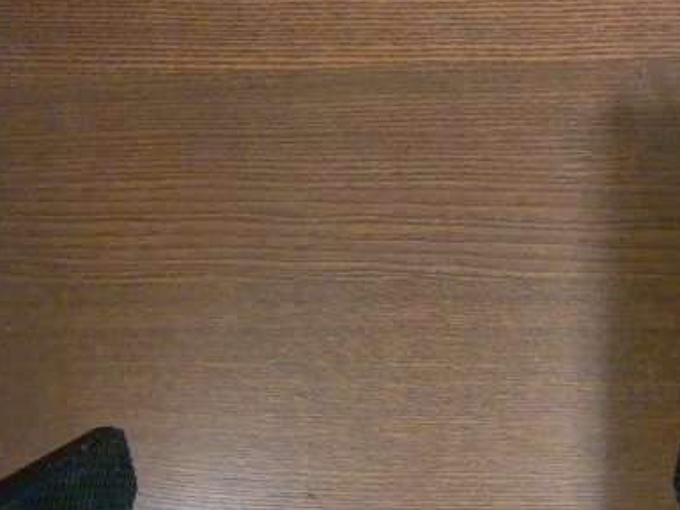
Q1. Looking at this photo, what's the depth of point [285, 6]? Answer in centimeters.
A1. 28.5 cm

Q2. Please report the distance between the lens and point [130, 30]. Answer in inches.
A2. 11.9 in

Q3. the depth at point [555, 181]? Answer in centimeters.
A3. 26.6 cm

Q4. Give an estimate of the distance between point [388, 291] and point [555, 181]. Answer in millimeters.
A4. 98 mm

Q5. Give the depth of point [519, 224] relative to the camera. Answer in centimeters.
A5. 27.2 cm

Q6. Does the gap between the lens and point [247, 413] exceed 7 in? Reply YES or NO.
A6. YES

